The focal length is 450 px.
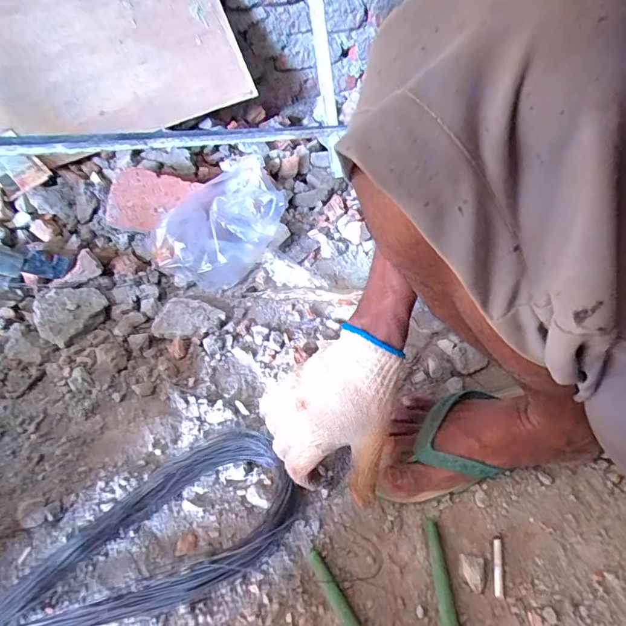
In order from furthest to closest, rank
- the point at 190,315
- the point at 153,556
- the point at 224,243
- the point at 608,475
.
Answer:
the point at 224,243, the point at 190,315, the point at 608,475, the point at 153,556

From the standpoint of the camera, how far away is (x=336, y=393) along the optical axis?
41.0cm

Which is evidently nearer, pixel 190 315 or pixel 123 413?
pixel 123 413

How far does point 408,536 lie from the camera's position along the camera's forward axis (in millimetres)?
444

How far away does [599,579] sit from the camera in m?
0.41

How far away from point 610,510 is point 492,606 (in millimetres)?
172

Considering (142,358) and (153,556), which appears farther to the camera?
(142,358)

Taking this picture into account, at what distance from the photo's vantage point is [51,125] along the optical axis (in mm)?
735

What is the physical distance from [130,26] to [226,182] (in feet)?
1.08

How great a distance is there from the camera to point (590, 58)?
0.12 m

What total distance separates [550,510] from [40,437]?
0.57 metres

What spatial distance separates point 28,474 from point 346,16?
4.089 ft

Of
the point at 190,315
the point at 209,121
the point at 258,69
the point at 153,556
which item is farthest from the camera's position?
the point at 258,69

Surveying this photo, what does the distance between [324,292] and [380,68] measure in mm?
536

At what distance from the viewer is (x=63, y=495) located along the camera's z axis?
1.520ft

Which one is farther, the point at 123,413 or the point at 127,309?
the point at 127,309

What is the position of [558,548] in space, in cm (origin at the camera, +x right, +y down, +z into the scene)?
(23.8, 22.9, 43.3)

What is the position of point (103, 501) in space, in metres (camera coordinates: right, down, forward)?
(-0.217, 0.195, 0.462)

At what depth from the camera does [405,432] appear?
500 mm

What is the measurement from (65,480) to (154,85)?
2.228 feet

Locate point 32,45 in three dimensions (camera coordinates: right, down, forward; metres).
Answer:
(-0.423, -0.405, 0.675)

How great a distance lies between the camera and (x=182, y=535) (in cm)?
44.0

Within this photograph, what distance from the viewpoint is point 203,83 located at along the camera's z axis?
873 millimetres
